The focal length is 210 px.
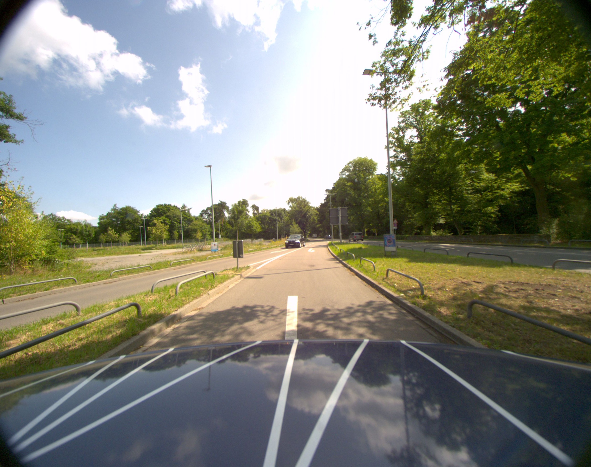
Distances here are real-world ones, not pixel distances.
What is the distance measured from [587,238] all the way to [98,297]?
28.2 metres

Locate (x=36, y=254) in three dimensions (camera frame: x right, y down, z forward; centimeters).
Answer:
(-1463, 104, 1166)

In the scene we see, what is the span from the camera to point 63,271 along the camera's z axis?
11437 millimetres

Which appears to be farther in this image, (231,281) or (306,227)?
(306,227)

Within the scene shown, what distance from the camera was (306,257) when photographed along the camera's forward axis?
1516 centimetres

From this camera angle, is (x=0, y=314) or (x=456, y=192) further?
(x=456, y=192)

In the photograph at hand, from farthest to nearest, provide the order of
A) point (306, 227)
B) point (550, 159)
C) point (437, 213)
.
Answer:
point (306, 227) → point (437, 213) → point (550, 159)

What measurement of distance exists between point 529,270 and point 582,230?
15359mm

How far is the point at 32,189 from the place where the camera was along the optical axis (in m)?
10.8

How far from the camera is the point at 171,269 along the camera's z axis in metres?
11.5

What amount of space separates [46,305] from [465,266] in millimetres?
13831

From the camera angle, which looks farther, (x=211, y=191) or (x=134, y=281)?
(x=211, y=191)

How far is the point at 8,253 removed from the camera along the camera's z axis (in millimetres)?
9979

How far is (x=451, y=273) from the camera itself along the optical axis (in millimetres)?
6700

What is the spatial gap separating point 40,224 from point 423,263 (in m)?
18.2

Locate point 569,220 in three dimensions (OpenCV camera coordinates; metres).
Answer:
(19.83, -1.14, 15.06)

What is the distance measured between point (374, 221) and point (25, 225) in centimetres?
5340

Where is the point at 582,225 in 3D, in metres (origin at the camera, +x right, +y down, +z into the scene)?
(21.03, -0.79, 15.27)

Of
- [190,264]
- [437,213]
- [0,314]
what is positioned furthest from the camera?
[437,213]

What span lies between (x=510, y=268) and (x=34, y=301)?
16.0 meters

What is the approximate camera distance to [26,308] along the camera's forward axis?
590 cm

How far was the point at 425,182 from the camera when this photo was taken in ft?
79.8

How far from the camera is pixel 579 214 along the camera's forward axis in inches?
597
